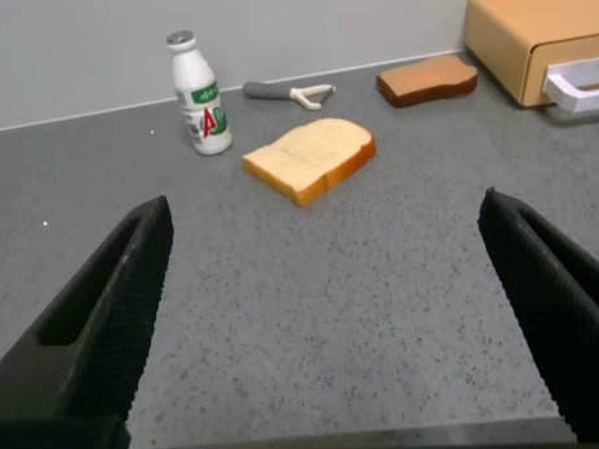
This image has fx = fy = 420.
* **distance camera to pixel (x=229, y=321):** 34 cm
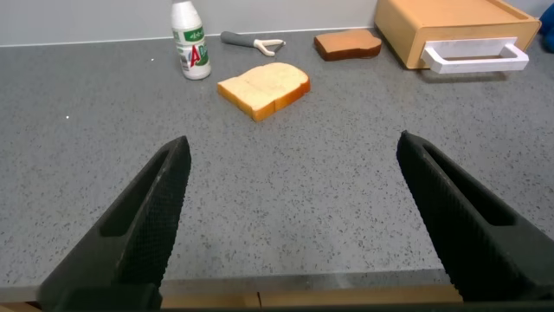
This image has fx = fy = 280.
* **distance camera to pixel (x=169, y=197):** 10 cm
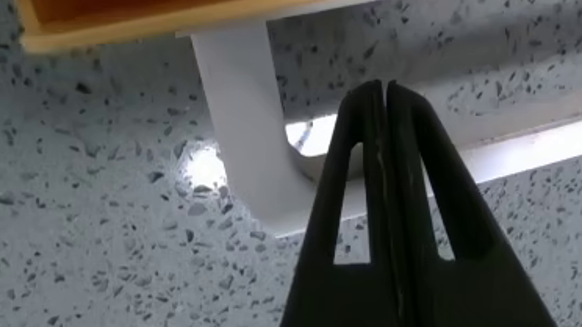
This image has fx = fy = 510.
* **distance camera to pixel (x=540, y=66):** 16 cm
